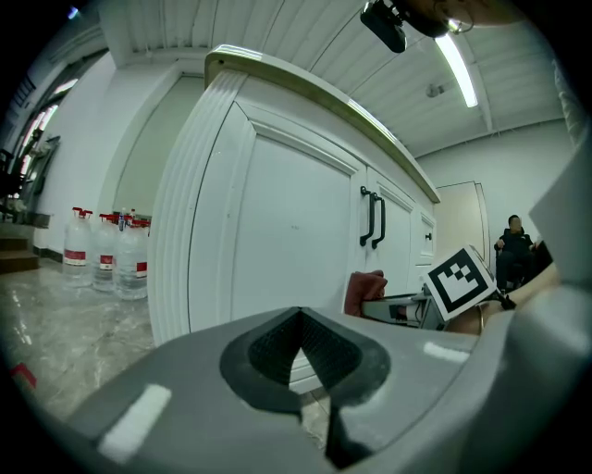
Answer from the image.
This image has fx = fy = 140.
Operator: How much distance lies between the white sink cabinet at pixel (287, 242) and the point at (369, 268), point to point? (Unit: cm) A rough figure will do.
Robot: 19 cm
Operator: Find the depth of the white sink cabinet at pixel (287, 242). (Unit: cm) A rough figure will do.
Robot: 19 cm
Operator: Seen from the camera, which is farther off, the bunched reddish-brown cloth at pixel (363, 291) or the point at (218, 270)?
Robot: the bunched reddish-brown cloth at pixel (363, 291)
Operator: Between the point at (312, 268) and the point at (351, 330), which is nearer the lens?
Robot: the point at (351, 330)
